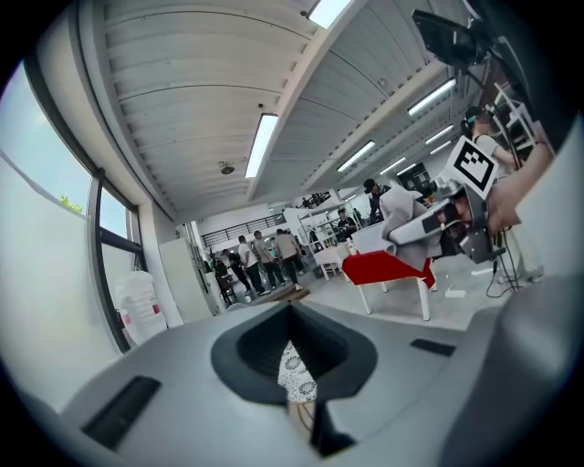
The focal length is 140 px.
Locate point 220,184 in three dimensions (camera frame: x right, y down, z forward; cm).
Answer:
(-145.5, -100.1, 256.4)

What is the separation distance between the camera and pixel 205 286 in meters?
1.879

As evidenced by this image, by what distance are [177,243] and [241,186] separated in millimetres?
1910

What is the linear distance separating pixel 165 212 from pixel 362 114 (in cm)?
413.9

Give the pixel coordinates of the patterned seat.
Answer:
(297, 373)

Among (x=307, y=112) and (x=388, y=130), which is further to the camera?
(x=388, y=130)

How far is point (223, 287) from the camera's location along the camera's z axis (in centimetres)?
299.7

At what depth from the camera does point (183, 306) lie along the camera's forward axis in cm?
144.9

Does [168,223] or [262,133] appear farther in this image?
[168,223]

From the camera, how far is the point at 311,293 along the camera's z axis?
294.1 centimetres

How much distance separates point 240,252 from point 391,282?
3.188 meters

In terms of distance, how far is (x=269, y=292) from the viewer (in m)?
3.236

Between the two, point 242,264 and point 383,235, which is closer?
point 383,235

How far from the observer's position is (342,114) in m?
1.897

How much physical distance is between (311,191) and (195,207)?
3.261 meters

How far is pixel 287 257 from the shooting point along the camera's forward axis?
3018 mm

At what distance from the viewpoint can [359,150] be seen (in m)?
2.777

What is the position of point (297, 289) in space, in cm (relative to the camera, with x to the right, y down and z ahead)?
(14.9, 132.0, 310.8)
